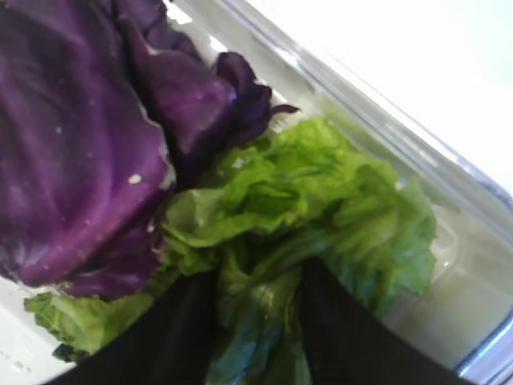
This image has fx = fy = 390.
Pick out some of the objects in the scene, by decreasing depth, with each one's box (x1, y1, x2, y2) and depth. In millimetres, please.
clear plastic container: [0, 0, 513, 385], 140 mm
purple cabbage: [0, 0, 293, 299], 103 mm

